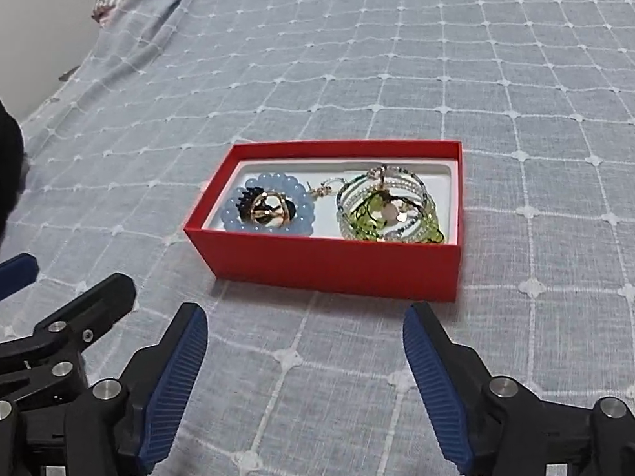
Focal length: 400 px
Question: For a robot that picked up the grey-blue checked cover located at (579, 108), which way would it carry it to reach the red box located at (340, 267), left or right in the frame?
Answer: Left.

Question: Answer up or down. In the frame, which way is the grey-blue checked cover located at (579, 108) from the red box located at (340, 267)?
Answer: Up.

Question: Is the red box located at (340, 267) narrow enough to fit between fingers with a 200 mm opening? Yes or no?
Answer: Yes.

